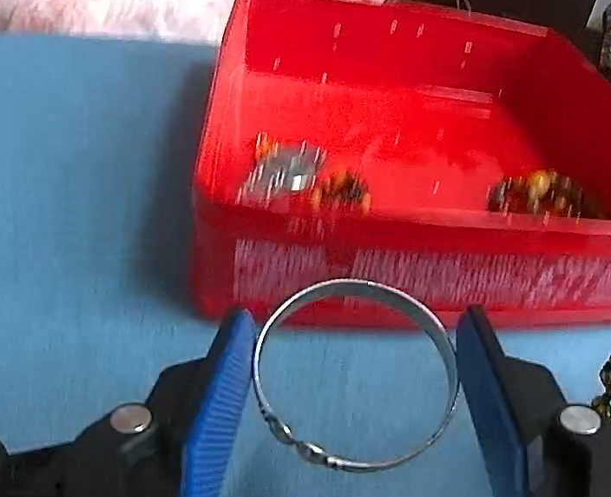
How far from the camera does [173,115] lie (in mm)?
329

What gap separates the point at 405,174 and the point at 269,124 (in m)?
0.092

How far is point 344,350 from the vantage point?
222mm

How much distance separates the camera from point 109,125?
12.28 inches

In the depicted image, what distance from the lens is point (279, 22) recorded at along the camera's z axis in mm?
351

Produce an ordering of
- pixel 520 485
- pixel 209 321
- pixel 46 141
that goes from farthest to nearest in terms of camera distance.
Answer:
pixel 46 141
pixel 209 321
pixel 520 485

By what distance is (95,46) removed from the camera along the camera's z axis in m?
0.390

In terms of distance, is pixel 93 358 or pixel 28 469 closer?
pixel 28 469

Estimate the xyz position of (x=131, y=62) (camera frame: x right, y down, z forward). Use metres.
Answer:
(-0.136, -0.138, 0.376)

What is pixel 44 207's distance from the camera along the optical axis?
253 mm

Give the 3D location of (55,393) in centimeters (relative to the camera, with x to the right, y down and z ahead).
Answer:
(-9.6, 5.7, 18.5)

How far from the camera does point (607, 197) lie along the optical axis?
11.72 inches

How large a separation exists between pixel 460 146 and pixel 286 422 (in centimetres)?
23.5

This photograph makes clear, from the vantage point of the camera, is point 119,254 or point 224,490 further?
point 119,254

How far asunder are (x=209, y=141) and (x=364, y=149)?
149mm

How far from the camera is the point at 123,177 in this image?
27.9 cm

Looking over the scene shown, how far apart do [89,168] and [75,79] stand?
0.365 ft

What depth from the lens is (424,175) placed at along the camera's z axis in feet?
1.041

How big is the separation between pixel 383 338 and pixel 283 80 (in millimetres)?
226

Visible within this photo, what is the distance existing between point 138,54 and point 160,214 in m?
0.192

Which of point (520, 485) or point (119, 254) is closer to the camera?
point (520, 485)

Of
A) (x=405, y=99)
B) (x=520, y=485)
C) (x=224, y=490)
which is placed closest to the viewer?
(x=520, y=485)

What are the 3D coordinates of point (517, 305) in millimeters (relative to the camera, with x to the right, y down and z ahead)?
(93, 27, 223)
